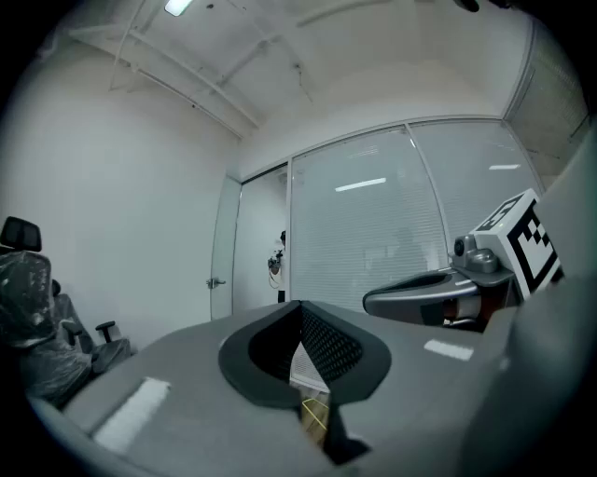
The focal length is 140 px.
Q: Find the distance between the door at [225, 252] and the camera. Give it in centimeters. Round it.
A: 165
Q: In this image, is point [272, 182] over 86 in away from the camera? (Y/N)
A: N
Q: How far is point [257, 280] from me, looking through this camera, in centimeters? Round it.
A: 138
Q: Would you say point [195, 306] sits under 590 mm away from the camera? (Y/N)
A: N
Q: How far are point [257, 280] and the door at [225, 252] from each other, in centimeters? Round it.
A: 63
